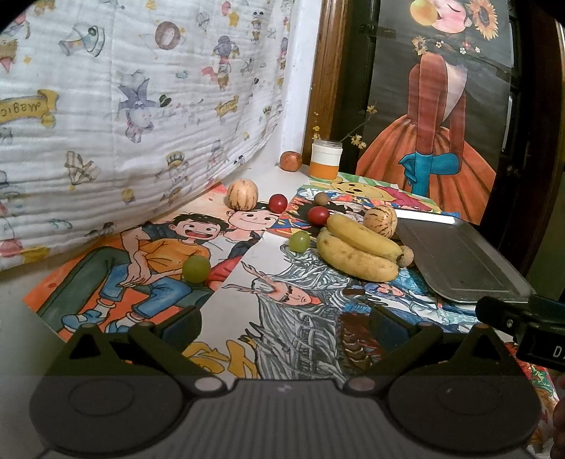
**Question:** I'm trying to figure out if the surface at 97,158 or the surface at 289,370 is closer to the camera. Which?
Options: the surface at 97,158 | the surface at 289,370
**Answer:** the surface at 289,370

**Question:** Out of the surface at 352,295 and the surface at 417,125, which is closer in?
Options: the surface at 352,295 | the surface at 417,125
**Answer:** the surface at 352,295

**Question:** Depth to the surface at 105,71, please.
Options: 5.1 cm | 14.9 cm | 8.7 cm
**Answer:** 14.9 cm

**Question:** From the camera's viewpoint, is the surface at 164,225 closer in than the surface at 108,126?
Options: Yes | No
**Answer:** No

